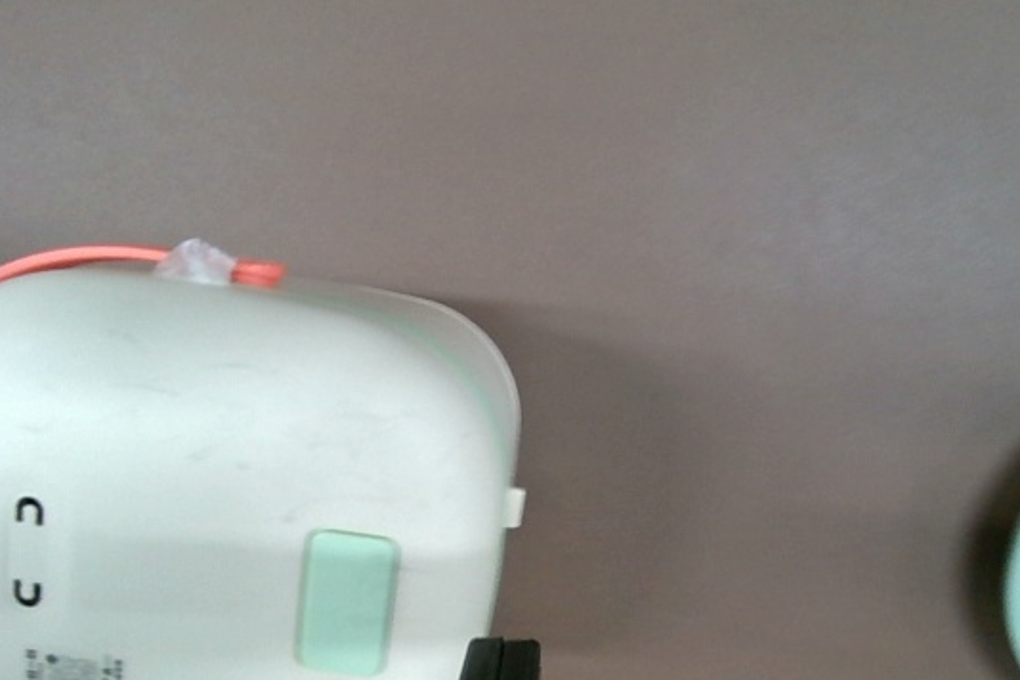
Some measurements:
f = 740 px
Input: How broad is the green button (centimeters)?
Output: 2.6 centimeters.
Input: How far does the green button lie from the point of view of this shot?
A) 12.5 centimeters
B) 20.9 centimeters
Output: B
